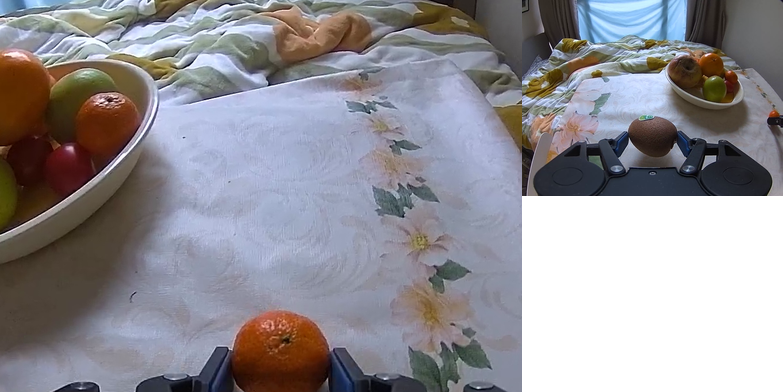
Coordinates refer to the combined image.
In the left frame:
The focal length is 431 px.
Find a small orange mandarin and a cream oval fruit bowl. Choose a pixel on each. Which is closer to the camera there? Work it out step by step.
Small orange mandarin: pixel (281, 357), depth: about 12.5 cm
Cream oval fruit bowl: pixel (65, 224), depth: about 19.2 cm
Compare the depths: 12.5 < 19.2
Closer to the camera: small orange mandarin
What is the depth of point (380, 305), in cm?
18.2
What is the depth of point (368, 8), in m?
0.811
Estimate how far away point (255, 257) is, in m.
0.200
